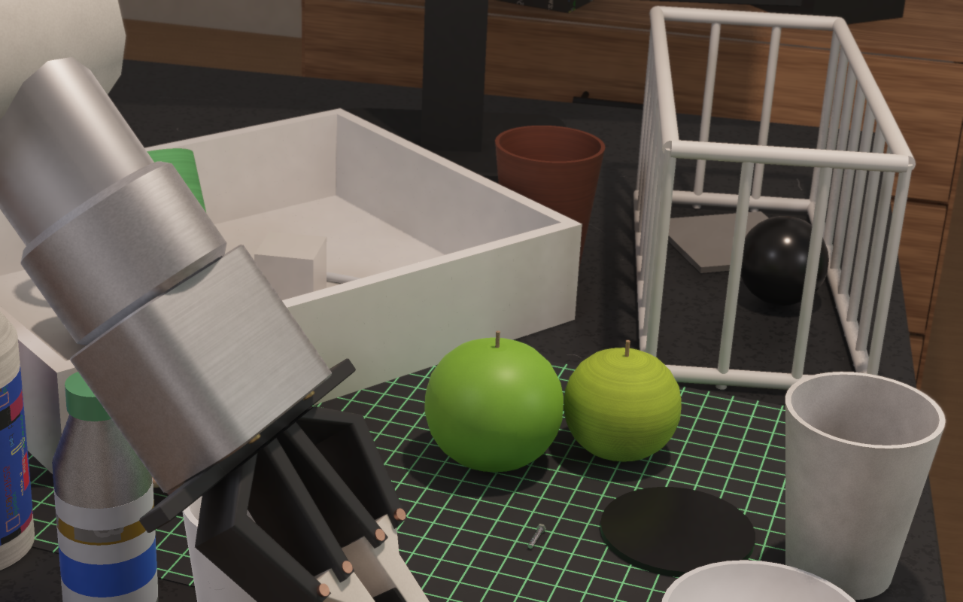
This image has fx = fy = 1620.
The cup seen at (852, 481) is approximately 7.2 cm in width.
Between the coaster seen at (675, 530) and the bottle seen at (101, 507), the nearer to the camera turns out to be the bottle.
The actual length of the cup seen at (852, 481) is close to 11.4 cm.
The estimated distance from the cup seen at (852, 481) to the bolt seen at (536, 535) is 18.3 cm.
